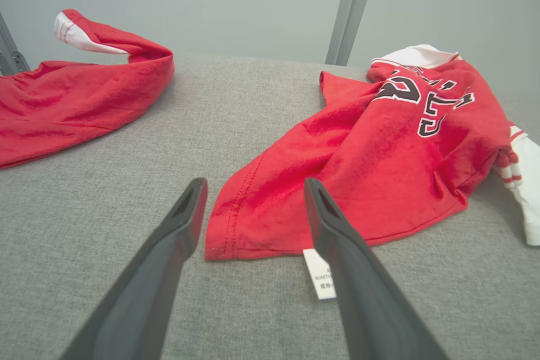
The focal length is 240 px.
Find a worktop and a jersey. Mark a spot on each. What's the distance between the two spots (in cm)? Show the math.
Worktop: pixel (28, 225), depth ≈ 16.3 cm
Jersey: pixel (353, 165), depth ≈ 18.4 cm
Difference in the image plane ≈ 23.8 cm
Depth difference = 18.4 − 16.3 = 2.1 cm
Total distance = √(difference in the image plane² + depth difference²) = √(23.8² + 2.1²) = 23.9 cm
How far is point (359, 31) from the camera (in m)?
0.663
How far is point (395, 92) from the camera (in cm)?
23.2
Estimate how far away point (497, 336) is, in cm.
13.3
